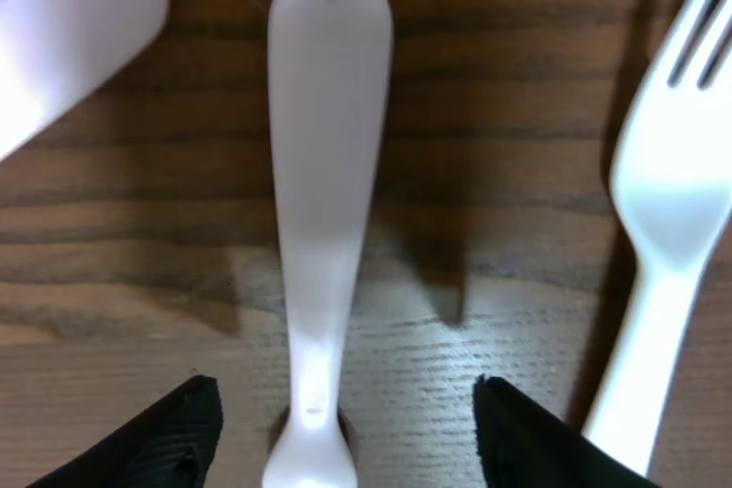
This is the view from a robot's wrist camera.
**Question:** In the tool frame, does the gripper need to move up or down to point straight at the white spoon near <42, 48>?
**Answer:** Up

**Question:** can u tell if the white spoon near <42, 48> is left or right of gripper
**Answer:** Left

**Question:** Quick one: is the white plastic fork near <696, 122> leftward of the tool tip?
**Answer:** Nope

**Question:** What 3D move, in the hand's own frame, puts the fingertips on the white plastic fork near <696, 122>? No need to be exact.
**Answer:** Right by 0.07 meters, up by 0.06 meters and forward by 0.02 meters

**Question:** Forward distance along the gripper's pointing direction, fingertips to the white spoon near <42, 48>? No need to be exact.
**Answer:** 0.02 meters

